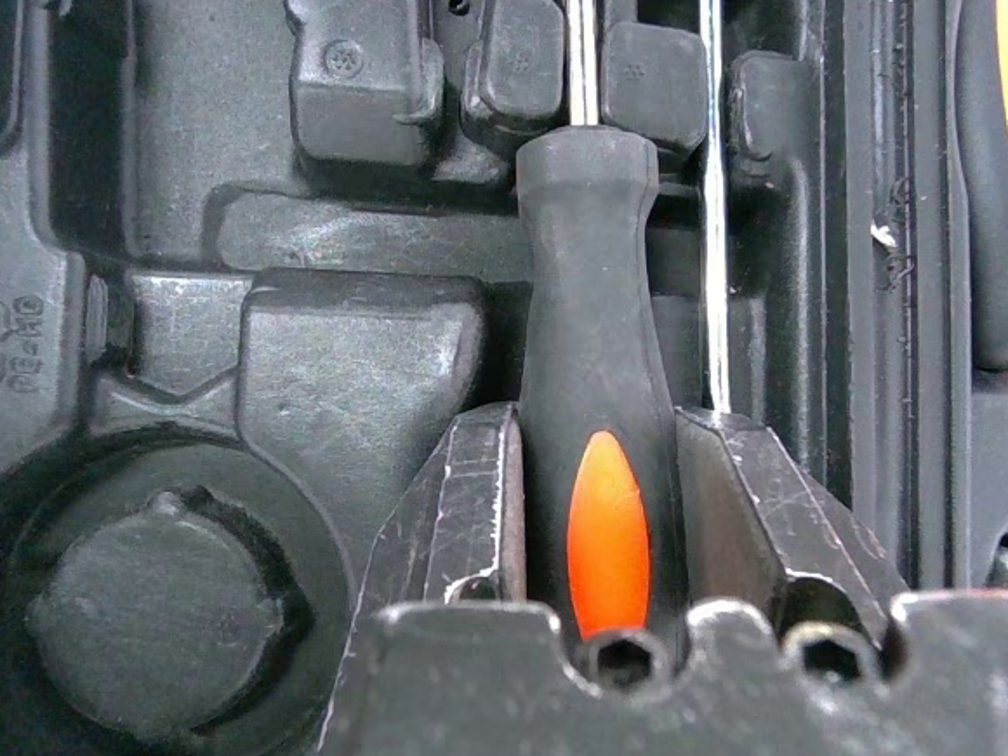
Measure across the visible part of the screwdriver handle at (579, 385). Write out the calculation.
Real size ≈ 1.9 cm
Opposite edges: (524, 389), (664, 379)
Size in pixels = sqrt((664 - 524)^2 + (389 - 379)^2) = 140 px
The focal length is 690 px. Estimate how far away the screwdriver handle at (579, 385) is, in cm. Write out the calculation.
Distance = focal length * real size / size in pixels = 690 * 1.9 / 140 = 9.4 cm
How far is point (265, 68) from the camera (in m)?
0.12
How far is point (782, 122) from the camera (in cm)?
11.3
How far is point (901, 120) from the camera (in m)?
0.11
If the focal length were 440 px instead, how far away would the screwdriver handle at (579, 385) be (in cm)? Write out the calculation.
Distance = focal length * real size / size in pixels = 440 * 1.9 / 140 = 6.0 cm
